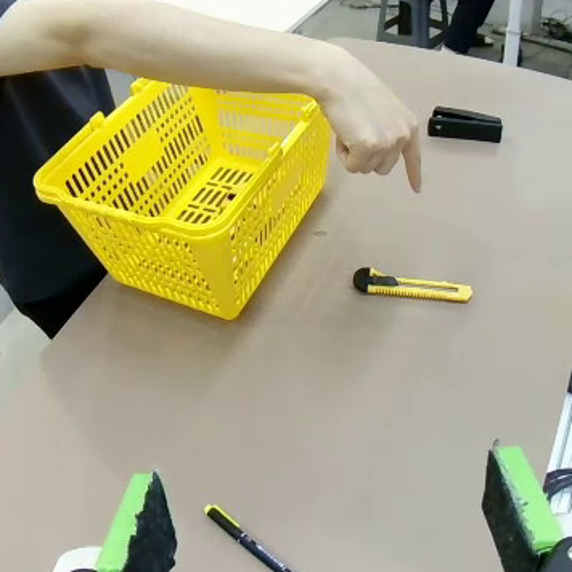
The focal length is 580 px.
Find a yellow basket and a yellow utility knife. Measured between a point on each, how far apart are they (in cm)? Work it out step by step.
Yellow basket: at (212, 264), depth ≈ 58.7 cm
Yellow utility knife: at (415, 286), depth ≈ 69.0 cm
Gap in the image plane ≈ 23.0 cm
Depth gap = 69.0 - 58.7 = 10.3 cm
Total distance = √(gap in the image plane² + depth gap²) = √(23.0² + 10.3²) = 25.2 cm
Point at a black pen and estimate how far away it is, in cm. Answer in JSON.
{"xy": [256, 550], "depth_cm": 50.6}
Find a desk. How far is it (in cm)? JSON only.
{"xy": [420, 416], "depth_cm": 58.9}
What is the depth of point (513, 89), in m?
0.98
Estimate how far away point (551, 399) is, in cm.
58.3
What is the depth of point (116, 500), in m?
0.56
